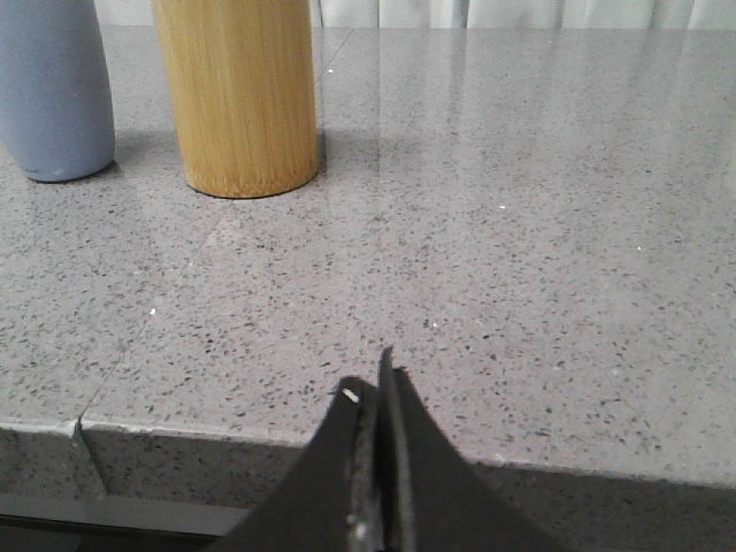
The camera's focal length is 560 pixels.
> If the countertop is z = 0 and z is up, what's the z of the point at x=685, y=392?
About 0mm.
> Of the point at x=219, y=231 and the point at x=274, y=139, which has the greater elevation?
The point at x=274, y=139.
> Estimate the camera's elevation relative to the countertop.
About 143mm.
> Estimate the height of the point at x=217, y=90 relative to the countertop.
About 61mm.
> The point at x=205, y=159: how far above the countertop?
About 23mm.
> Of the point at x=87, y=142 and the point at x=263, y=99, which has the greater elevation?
The point at x=263, y=99.
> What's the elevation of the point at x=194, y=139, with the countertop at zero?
About 33mm.
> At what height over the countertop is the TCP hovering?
About 52mm.
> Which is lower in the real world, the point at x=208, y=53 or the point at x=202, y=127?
The point at x=202, y=127.
